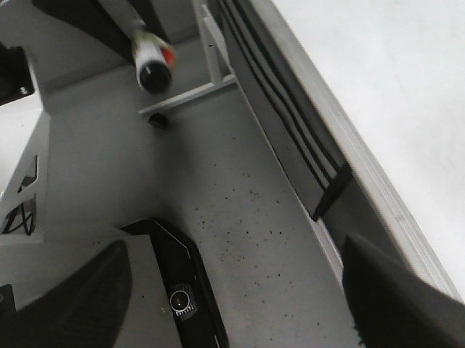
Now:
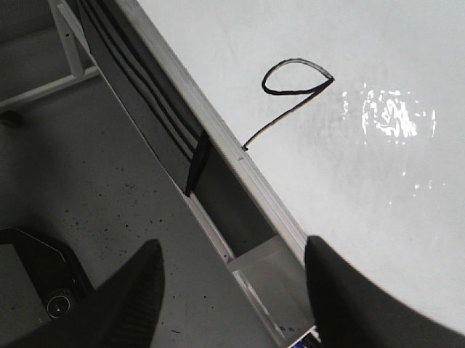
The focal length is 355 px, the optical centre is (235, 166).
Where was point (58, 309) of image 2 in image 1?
[179, 304]
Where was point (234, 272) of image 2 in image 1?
hidden
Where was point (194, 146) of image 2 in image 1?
[331, 176]
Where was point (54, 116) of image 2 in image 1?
[193, 120]
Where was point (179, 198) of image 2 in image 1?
[302, 213]
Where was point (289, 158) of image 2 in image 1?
out of view
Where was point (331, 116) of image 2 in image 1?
out of view
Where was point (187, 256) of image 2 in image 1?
[304, 274]
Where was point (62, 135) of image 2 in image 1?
[198, 138]
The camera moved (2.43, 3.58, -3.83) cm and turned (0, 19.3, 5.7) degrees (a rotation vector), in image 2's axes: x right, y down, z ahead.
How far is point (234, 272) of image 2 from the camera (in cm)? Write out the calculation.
In image 1: hidden, so can't triangulate
Depth ≈ 68.0 cm
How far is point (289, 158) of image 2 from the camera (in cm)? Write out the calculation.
In image 1: out of view, so can't triangulate
Depth ≈ 30.5 cm
